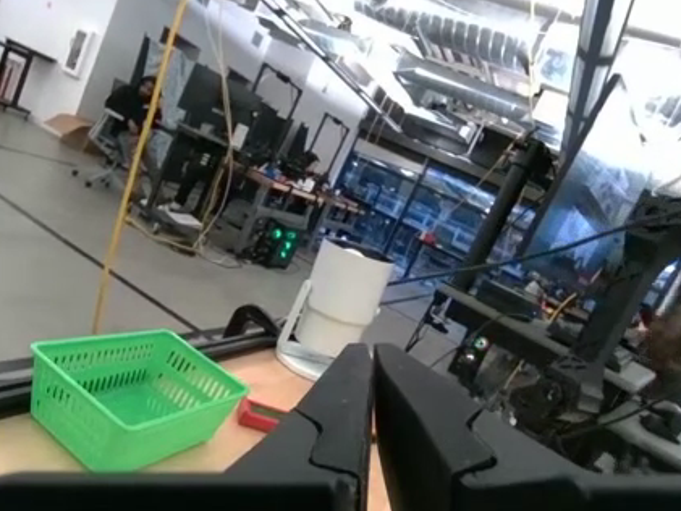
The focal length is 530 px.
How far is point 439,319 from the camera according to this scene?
52.05 inches

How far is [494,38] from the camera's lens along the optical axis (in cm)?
381.2

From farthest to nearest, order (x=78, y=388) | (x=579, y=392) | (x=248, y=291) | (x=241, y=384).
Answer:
(x=248, y=291), (x=579, y=392), (x=241, y=384), (x=78, y=388)

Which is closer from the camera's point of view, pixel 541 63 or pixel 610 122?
pixel 610 122

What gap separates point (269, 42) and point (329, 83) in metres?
0.665

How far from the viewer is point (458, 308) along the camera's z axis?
1.215 meters

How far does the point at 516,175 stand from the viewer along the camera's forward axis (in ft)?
4.192

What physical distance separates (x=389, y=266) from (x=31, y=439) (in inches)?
18.27

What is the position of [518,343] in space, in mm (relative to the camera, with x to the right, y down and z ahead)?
(374, 187, 1115)

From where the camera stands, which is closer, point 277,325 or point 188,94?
point 277,325

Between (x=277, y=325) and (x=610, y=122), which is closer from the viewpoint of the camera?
(x=277, y=325)

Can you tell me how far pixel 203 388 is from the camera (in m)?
0.472

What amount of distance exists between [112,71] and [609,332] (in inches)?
212.70

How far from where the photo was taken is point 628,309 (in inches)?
27.38

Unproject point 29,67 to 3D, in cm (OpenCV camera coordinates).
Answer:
(-309.5, -187.6, 510.3)

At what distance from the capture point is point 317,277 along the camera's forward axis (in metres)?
0.710

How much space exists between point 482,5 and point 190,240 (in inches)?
110.72

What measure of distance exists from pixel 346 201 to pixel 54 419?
4.371m

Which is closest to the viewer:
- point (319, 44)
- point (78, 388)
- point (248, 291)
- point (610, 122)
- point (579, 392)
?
point (78, 388)

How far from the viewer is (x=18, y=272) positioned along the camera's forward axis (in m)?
2.454

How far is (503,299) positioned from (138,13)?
504.2 centimetres

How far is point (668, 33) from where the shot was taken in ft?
10.631

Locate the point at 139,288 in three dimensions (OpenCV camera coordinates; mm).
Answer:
(-1135, 189, 2914)
